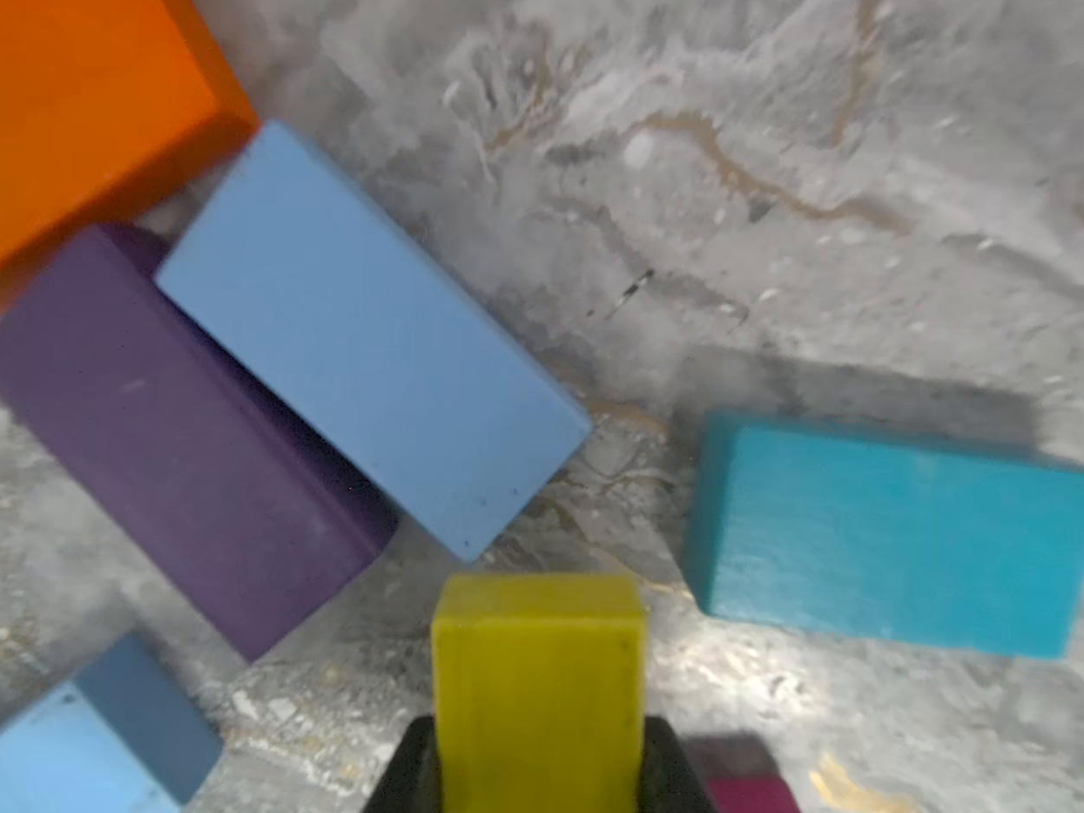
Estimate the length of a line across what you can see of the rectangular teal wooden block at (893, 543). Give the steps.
Real span ≈ 3.0 cm
Endpoints: (881, 637), (908, 435)
Apparent span = √((908 - 881)² + (637 - 435)²) = 204 px
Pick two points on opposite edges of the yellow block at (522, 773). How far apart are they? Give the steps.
Real span ≈ 2.7 cm
Endpoints: (441, 773), (638, 773)
Apparent span = 638 - 441 = 197 px
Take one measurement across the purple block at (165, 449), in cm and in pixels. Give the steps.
Real span ≈ 2.9 cm
Endpoints: (102, 504), (250, 376)
Apparent span = √((250 - 102)² + (504 - 376)²) = 196 px
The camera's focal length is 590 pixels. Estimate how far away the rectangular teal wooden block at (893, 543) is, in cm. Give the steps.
Distance = focal length × real span / apparent span = 590 × 3.0 / 204 = 8.7 cm
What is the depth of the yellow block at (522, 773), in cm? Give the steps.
Distance = focal length × real span / apparent span = 590 × 2.7 / 197 = 8.1 cm
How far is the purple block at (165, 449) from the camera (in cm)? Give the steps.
Distance = focal length × real span / apparent span = 590 × 2.9 / 196 = 8.7 cm
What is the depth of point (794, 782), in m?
0.11
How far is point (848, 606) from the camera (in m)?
0.09
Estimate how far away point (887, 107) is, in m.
0.09
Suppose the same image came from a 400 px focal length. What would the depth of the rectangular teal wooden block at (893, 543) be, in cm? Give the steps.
Distance = focal length × real span / apparent span = 400 × 3.0 / 204 = 5.9 cm
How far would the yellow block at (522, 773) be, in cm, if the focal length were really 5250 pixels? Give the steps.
Distance = focal length × real span / apparent span = 5250 × 2.7 / 197 = 72.0 cm
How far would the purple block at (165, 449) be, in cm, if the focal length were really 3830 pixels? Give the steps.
Distance = focal length × real span / apparent span = 3830 × 2.9 / 196 = 56.7 cm
